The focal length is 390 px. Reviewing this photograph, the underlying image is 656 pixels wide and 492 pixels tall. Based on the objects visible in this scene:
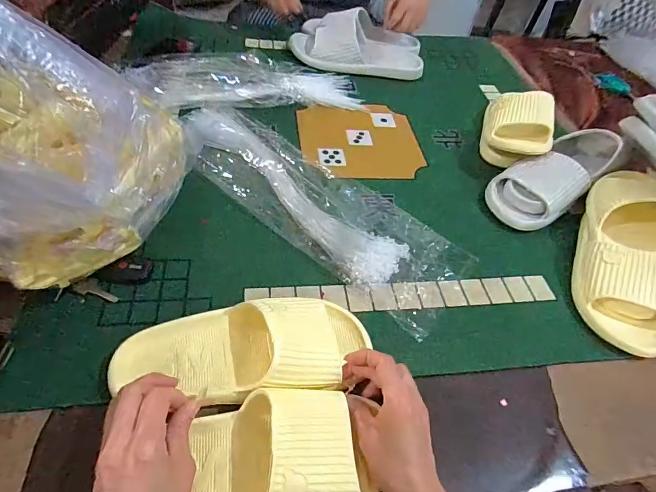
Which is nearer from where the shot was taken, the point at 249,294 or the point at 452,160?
the point at 249,294

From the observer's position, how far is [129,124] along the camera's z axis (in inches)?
13.47

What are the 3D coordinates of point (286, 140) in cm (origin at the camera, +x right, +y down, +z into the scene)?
(-6.9, -17.7, 64.3)

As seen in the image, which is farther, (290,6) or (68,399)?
(290,6)

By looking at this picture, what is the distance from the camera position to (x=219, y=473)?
32.2 centimetres

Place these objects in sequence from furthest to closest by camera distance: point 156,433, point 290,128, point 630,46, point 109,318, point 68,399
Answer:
point 630,46 > point 290,128 > point 109,318 > point 68,399 > point 156,433

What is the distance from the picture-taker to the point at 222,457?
328 mm

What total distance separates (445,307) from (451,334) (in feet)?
0.127

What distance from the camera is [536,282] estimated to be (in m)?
0.511

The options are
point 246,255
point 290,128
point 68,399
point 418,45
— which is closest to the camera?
point 68,399

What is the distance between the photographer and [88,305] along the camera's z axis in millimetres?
417

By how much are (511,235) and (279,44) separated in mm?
648

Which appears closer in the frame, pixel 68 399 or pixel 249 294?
pixel 68 399

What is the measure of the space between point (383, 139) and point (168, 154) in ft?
1.305

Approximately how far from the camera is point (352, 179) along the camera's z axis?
2.006 ft

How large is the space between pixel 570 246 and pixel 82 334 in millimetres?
634

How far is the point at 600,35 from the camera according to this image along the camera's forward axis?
4.088 feet

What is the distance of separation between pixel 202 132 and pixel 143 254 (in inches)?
9.10

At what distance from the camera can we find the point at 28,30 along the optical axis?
324 mm

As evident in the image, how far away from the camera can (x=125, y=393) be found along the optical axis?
293 mm

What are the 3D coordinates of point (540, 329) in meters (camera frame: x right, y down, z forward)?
(0.255, 0.100, 0.462)

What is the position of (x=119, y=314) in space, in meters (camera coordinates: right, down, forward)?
(-0.228, 0.075, 0.421)

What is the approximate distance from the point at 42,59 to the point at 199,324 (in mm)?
265
